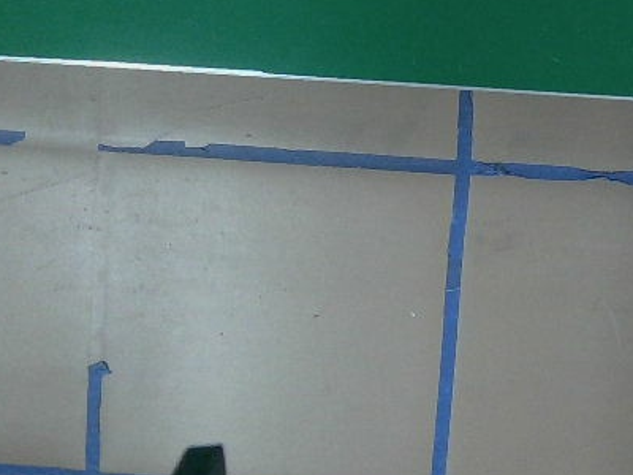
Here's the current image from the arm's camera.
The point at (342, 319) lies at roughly 20.6 inches from the camera.
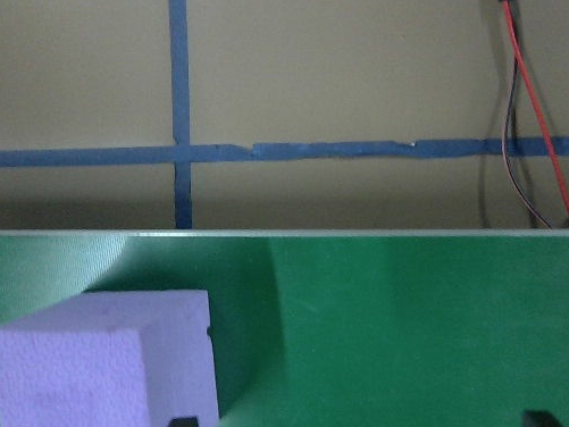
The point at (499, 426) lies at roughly 8.2 inches from the camera.
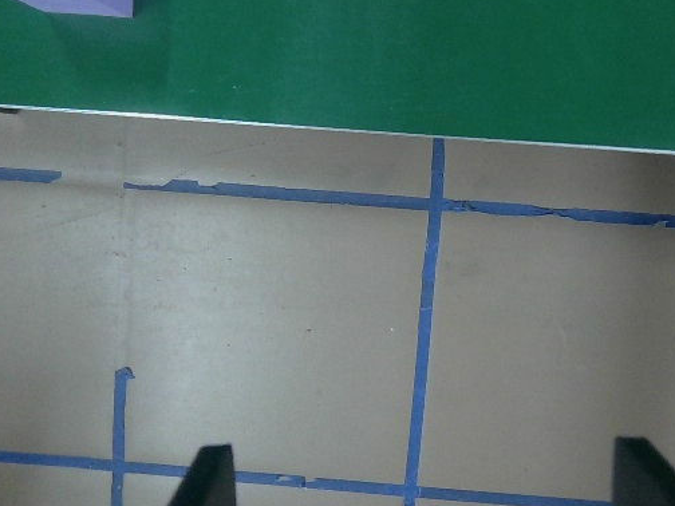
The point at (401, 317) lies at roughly 20.1 inches from the camera.
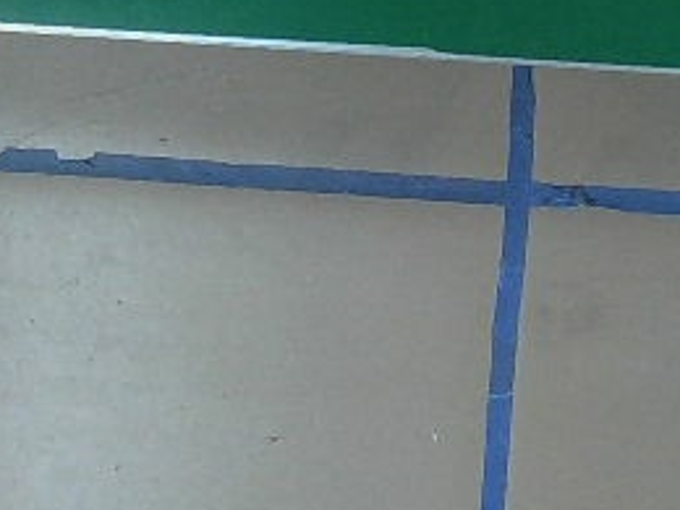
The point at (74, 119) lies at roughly 20.1 inches from the camera.
